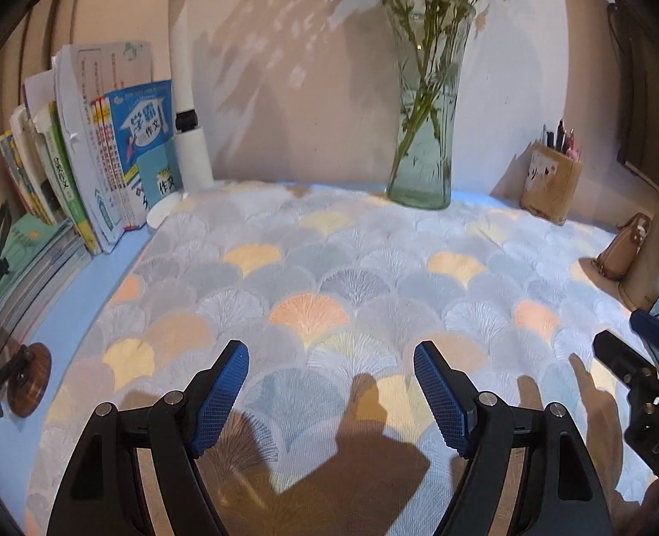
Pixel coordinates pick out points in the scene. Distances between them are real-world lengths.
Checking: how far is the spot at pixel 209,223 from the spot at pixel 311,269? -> 140 millimeters
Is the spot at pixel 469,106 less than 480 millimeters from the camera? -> yep
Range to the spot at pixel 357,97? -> 320 millimeters
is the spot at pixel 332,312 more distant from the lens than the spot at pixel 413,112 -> nope
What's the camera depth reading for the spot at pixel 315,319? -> 181 millimeters
